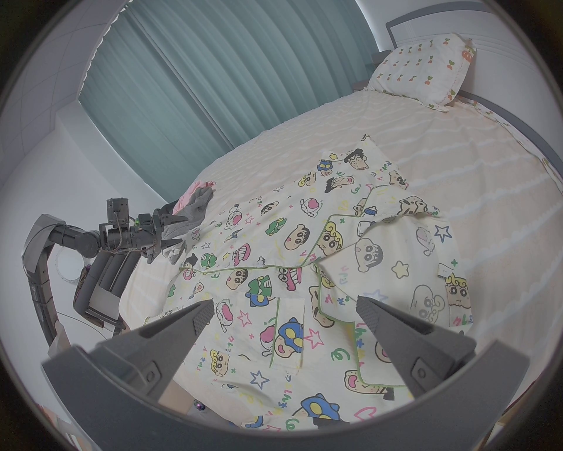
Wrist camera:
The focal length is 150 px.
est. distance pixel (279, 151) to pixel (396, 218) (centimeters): 53.7
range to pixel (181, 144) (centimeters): 147.6
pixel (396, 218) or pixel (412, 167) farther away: pixel (412, 167)
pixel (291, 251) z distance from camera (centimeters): 24.6
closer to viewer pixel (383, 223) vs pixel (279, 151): pixel (383, 223)
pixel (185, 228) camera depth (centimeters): 48.4
